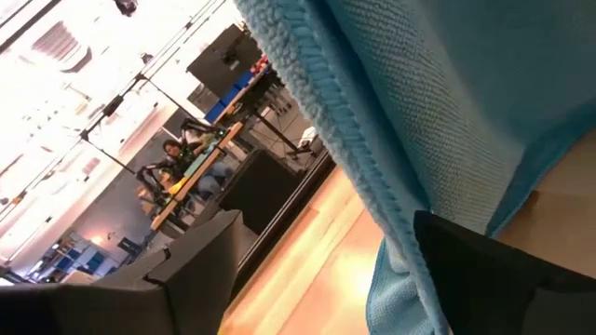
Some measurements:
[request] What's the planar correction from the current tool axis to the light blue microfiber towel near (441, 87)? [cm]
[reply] 4.2 centimeters right, 4.6 centimeters up.
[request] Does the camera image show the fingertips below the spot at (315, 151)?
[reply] Yes.
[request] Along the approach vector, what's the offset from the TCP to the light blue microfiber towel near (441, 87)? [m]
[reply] Around 0.019 meters.
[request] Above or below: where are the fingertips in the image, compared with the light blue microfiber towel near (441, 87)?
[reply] Below.
